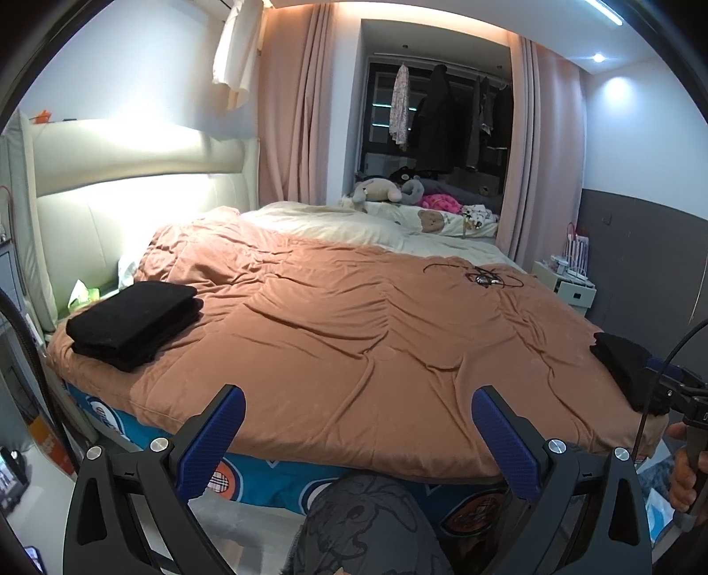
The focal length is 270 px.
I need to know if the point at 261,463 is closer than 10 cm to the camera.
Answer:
no
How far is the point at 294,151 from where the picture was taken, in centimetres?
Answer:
Depth: 157.0 cm.
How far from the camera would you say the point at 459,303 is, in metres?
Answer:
Estimated at 0.771 m.
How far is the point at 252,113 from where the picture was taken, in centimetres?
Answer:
Approximately 144.2 cm.
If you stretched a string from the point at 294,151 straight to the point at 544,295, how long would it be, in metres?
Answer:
I get 1.672 m.
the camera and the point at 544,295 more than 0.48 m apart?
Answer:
yes
